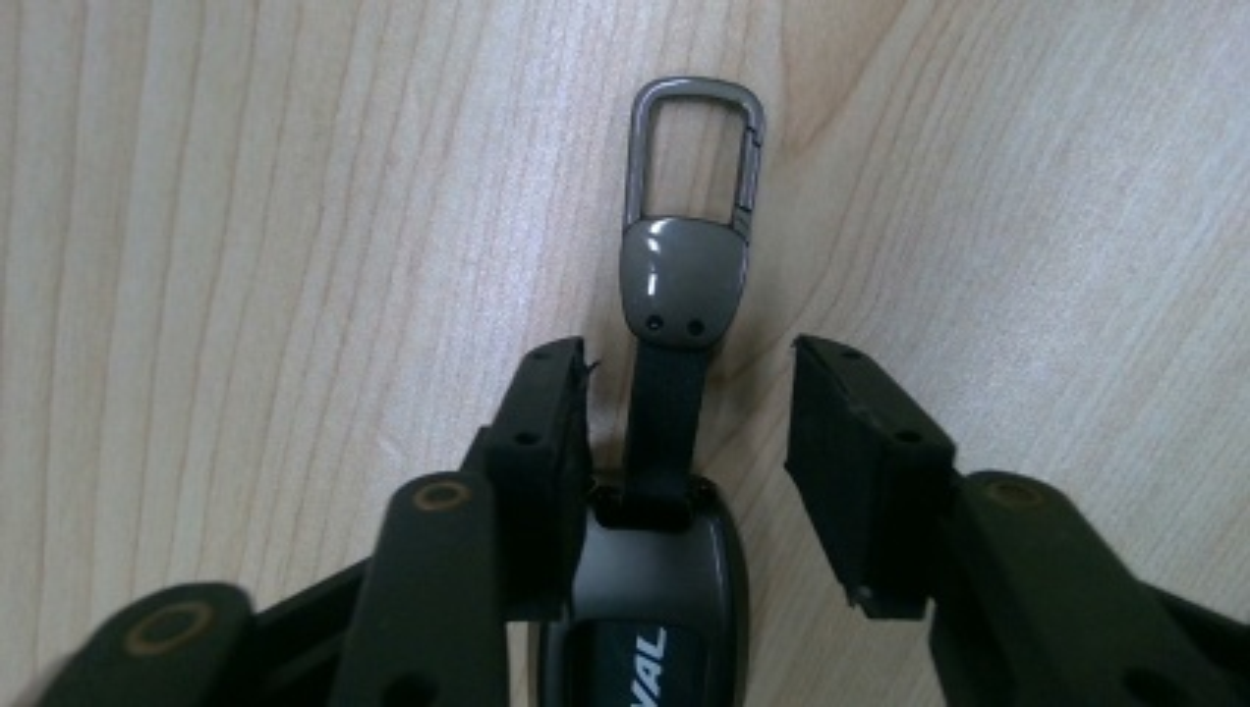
- the grey metal carabiner clip span across: 0.020 m
